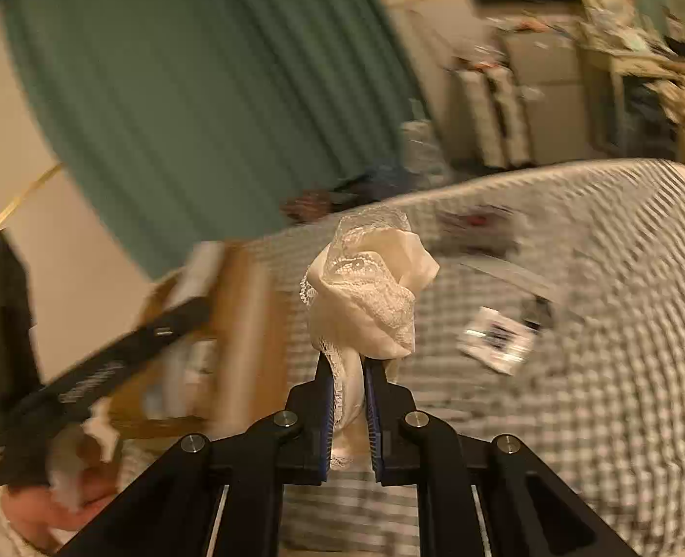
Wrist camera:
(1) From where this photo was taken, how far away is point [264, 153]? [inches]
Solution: Its depth is about 66.0 inches.
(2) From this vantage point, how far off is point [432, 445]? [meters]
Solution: It's roughly 0.067 meters from the lens.
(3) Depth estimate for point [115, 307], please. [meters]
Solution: About 0.743 meters from the camera.
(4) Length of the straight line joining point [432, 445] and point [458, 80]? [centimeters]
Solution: It's about 179.5 centimeters.
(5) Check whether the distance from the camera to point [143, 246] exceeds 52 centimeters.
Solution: yes
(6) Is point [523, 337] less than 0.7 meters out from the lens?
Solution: yes
